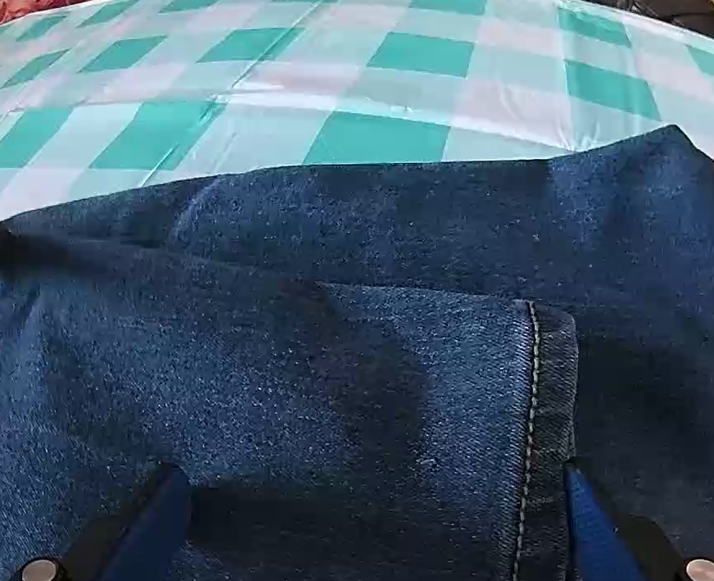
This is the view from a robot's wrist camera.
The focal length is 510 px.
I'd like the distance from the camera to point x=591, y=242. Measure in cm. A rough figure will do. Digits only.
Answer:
15
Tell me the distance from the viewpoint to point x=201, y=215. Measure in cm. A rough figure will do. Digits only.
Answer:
17
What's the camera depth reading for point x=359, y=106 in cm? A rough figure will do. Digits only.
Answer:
24
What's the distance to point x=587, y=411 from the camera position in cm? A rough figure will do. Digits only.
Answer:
12
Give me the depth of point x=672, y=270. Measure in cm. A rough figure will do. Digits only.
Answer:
14
